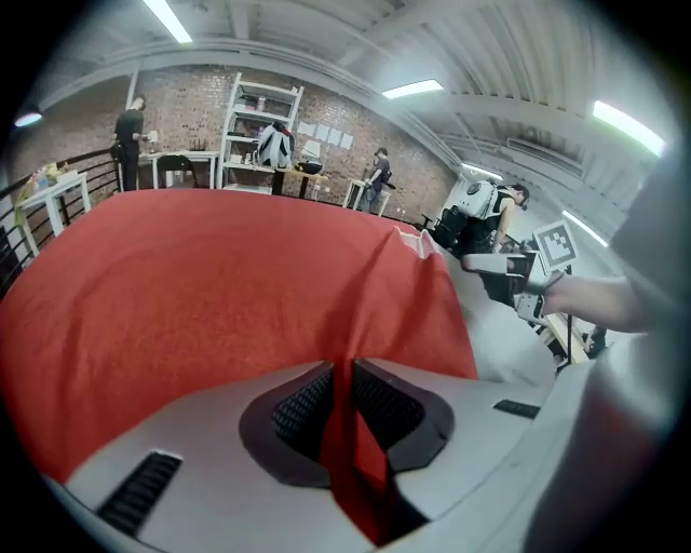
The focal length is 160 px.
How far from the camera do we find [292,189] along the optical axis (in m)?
3.09

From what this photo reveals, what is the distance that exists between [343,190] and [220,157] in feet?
8.49

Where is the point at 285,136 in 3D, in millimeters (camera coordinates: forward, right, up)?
(1182, -557, 1287)

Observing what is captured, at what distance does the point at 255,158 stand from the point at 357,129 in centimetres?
268.1

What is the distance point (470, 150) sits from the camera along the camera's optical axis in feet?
9.64

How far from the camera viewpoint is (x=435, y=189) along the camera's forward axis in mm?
4630

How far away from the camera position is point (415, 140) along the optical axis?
10.864 feet

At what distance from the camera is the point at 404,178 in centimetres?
395.5

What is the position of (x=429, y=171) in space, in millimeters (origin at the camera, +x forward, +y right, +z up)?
(4069, 2492, 3128)

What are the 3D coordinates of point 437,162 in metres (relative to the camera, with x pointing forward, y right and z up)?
(3.965, 2.790, 3.437)

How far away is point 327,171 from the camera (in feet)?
10.27

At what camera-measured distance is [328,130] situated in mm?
2572

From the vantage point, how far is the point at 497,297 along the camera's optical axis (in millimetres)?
232

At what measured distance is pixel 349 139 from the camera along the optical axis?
9.315 feet

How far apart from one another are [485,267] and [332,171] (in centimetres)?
375.9
